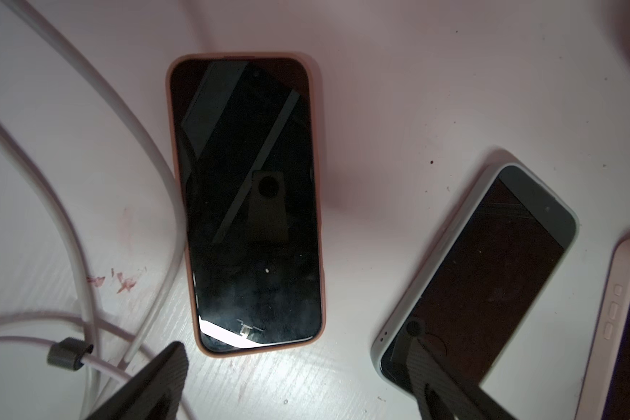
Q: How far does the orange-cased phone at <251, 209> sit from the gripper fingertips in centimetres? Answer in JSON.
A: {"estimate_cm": 6.8}
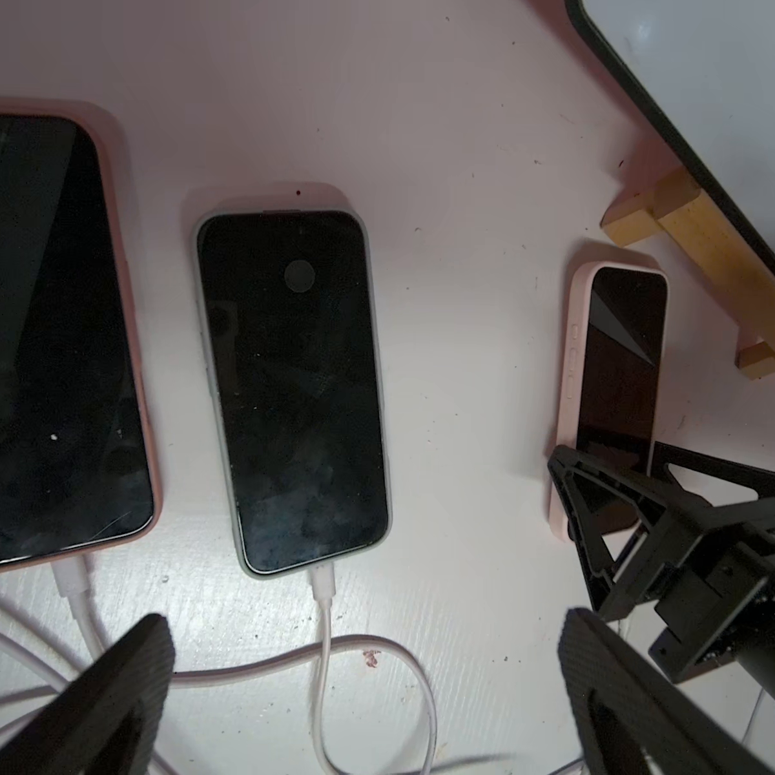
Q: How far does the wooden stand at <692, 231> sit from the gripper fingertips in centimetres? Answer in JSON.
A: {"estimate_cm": 22.5}
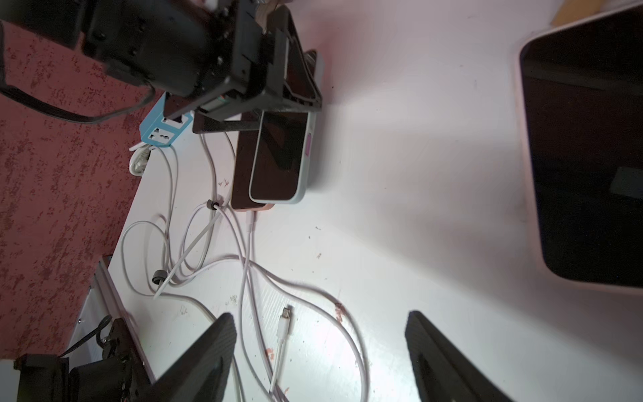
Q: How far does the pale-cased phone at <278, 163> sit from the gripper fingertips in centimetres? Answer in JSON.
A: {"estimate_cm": 16.0}
